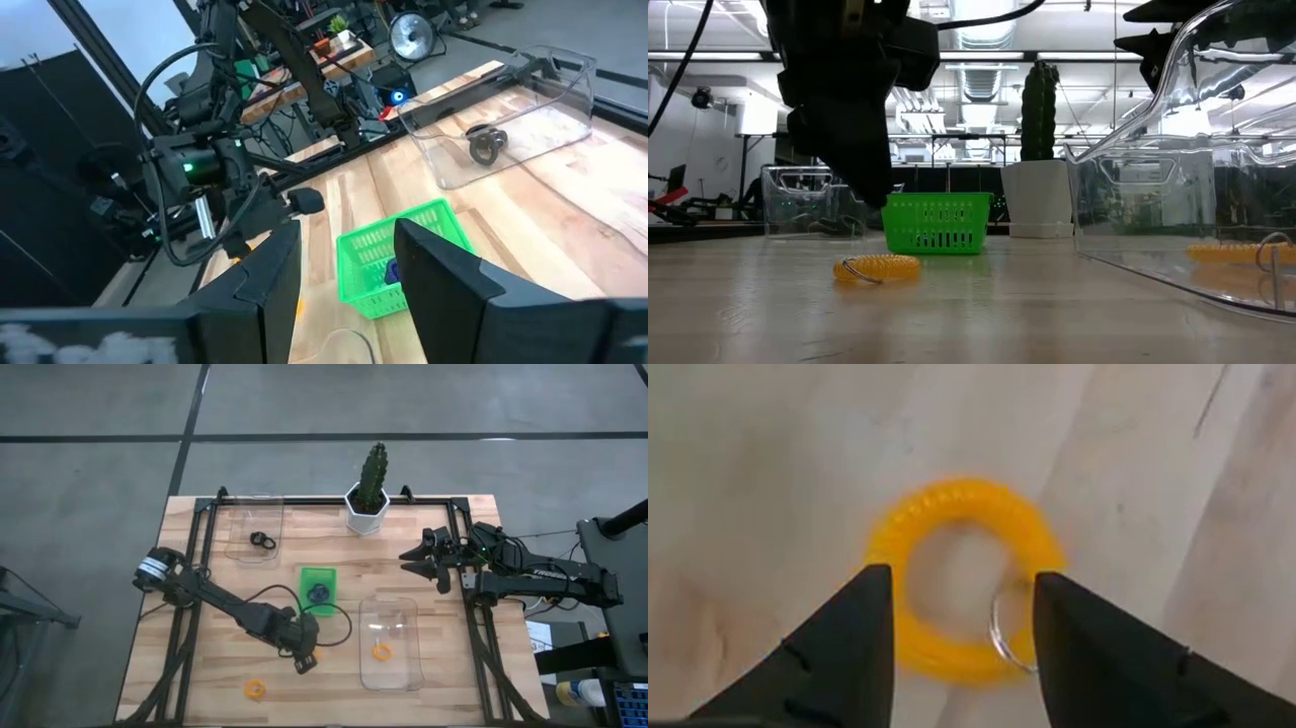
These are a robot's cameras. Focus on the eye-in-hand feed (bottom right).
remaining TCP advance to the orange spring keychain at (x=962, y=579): 59 millimetres
